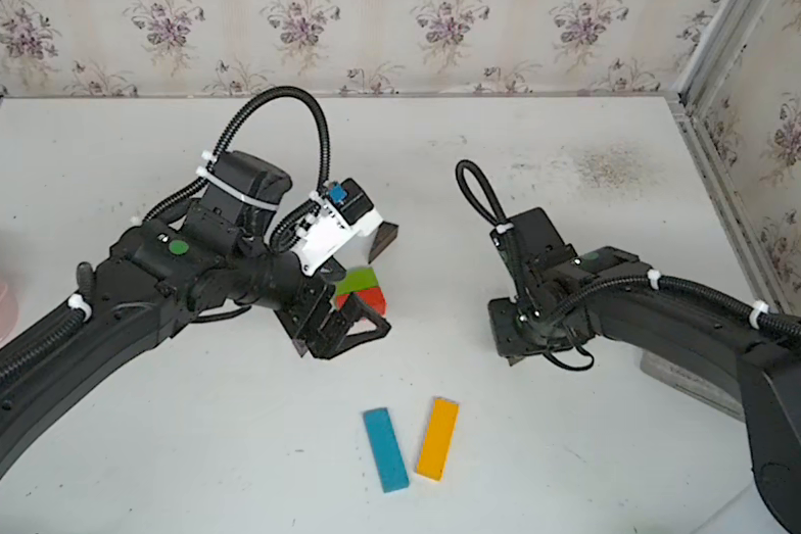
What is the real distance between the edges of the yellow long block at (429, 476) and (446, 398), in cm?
9.0
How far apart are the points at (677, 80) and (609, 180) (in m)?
0.269
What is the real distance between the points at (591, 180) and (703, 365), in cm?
60.3
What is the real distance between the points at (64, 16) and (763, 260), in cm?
110.3
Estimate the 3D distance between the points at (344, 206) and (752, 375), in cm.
33.8
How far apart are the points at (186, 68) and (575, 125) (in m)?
0.646
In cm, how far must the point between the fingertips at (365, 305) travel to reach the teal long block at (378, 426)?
19.6
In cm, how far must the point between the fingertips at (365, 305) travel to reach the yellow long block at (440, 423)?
22.6
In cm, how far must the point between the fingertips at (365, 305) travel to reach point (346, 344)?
7.8
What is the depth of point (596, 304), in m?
0.644
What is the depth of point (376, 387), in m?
0.918
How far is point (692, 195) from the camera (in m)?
1.119
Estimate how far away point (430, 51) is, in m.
1.205
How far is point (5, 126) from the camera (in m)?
1.212
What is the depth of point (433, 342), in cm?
94.7
